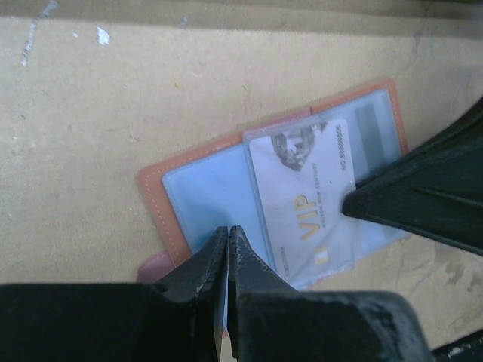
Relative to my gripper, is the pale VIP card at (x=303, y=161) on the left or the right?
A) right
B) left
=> A
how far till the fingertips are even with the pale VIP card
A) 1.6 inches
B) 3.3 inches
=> A
